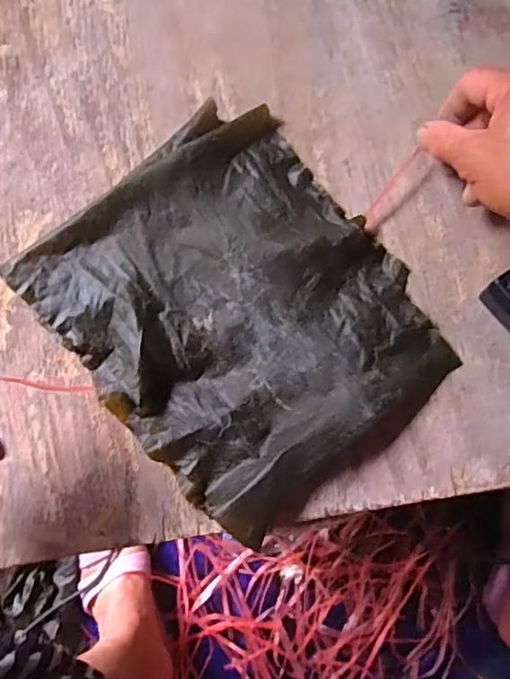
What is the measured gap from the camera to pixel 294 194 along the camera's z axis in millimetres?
375

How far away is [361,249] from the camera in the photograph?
0.363 m

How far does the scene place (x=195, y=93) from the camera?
395 mm

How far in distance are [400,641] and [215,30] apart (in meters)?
0.680

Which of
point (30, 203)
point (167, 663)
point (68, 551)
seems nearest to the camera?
point (68, 551)

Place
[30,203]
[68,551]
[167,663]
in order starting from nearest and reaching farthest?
[68,551] → [30,203] → [167,663]

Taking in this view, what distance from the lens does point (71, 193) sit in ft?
1.242

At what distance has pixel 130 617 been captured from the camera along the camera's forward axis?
617mm

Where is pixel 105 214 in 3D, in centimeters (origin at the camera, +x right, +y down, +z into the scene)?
(-9.2, -7.7, 35.5)

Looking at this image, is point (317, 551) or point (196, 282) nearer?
point (196, 282)

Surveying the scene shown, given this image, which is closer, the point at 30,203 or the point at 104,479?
the point at 104,479

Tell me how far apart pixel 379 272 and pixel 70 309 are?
0.193 metres

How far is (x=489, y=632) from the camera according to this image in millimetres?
666

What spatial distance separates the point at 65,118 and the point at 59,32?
2.67 inches

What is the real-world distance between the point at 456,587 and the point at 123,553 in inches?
15.88

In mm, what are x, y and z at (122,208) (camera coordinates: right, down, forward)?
(-82, -81, 356)

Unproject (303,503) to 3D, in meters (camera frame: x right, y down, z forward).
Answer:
(0.029, 0.096, 0.333)

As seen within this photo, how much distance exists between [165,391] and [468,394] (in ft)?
0.608

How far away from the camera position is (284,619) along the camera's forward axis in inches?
26.41

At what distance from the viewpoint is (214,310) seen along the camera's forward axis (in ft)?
1.144

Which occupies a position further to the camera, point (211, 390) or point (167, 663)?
point (167, 663)

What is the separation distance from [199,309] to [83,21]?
229 millimetres

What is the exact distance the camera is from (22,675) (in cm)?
44.6
